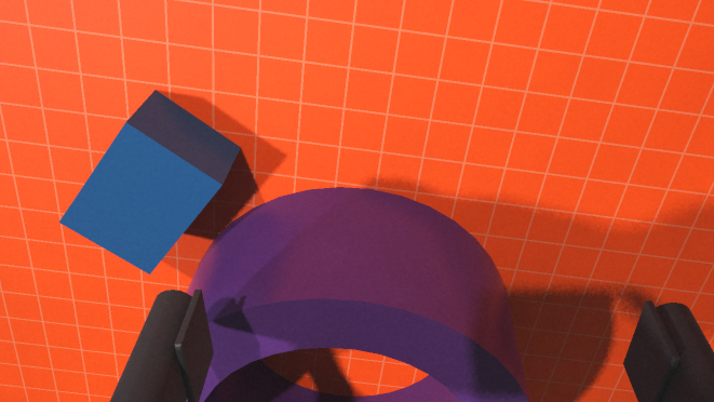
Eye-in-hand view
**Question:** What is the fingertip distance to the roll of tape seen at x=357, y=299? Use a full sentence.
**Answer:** The straight-line distance between the gripper tips and the roll of tape is 1.7 cm.

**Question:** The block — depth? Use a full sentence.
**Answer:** The z-distance from the camera to the block is 15.6 cm.

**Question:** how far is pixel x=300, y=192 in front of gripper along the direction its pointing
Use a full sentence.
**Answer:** Only counting the approach direction, pixel x=300, y=192 is forward of the fingertip plane by 5.6 cm.

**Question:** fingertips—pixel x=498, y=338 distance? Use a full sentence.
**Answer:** Measured at the fingertips, my distance to pixel x=498, y=338 is 3.4 cm.

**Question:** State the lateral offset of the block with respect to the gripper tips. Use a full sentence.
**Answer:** The arm's lateral step to align the jaws with the block is 6.8 cm to the left.

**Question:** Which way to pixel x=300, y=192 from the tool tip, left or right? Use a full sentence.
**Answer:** To line up with pixel x=300, y=192, the gripper must shift left.

